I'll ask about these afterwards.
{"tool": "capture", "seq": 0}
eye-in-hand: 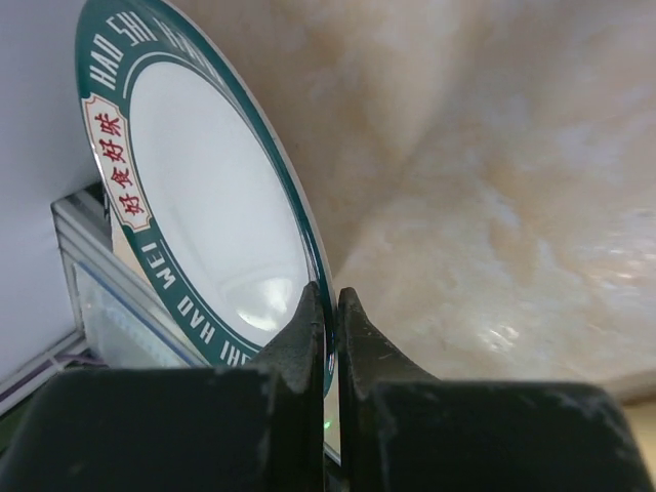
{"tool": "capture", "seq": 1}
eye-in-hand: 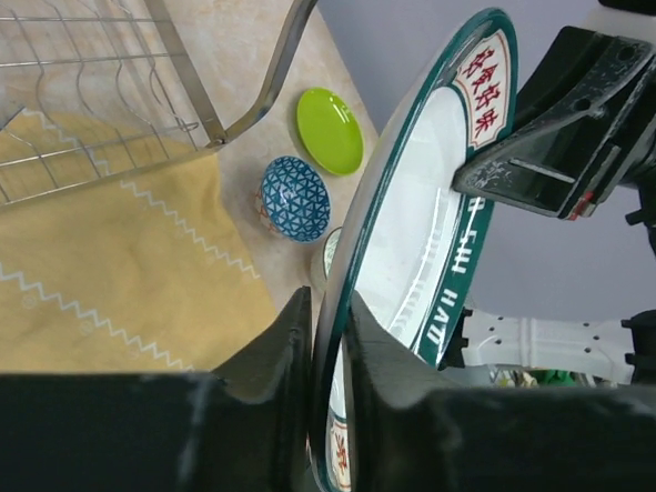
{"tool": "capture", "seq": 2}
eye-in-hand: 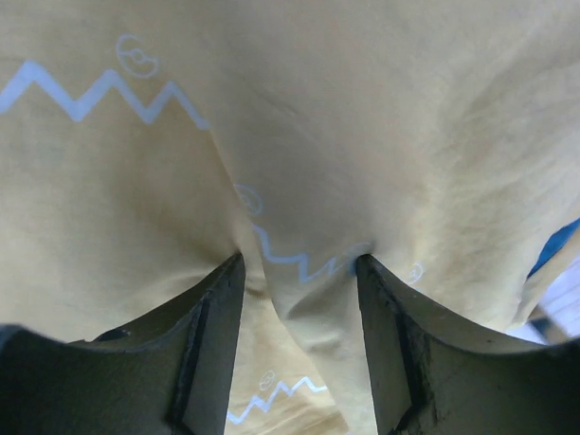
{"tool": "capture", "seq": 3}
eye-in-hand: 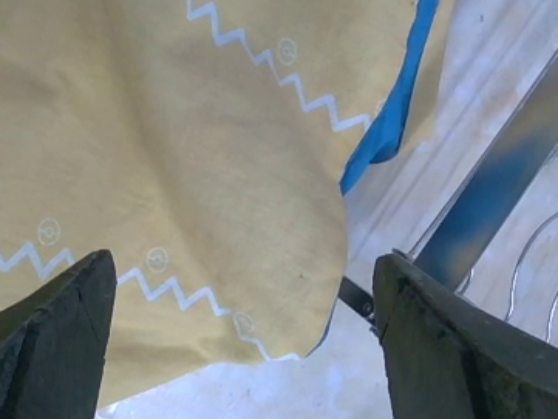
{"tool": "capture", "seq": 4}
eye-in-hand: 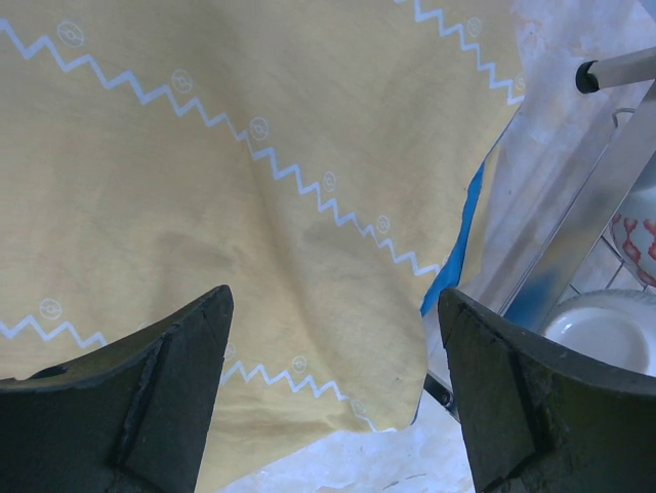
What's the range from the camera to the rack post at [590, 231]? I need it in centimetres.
Roughly 24.2 centimetres.
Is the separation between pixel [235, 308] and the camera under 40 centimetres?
Yes.
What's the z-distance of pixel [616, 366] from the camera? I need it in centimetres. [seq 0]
Roughly 14.5 centimetres.
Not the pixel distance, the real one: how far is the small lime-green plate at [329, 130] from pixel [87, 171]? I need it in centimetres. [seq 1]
Roughly 39.9 centimetres.
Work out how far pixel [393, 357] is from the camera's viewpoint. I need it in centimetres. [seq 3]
Roughly 13.4 centimetres.
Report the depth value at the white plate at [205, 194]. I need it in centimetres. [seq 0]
Roughly 19.7 centimetres.
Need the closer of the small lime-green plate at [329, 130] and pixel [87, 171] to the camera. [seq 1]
Pixel [87, 171].
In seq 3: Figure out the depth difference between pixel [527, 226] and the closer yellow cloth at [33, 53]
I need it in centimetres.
Roughly 14.7 centimetres.
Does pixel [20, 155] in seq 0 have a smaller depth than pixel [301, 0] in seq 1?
Yes.
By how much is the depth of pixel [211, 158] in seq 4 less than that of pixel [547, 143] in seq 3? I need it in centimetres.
3.6 centimetres.
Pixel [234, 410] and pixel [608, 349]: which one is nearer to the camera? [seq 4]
Pixel [608, 349].
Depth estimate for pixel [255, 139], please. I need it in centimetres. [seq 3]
Roughly 22.9 centimetres.
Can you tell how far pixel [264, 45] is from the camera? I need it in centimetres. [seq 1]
Roughly 66.5 centimetres.
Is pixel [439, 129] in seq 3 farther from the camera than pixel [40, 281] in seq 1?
No.
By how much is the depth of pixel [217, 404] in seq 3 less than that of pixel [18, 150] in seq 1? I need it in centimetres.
7.4 centimetres.
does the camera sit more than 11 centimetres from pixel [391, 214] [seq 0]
Yes.
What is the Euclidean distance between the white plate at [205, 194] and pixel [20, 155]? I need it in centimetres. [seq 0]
Roughly 20.4 centimetres.
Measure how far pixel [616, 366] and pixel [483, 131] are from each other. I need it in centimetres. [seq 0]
Roughly 10.0 centimetres.
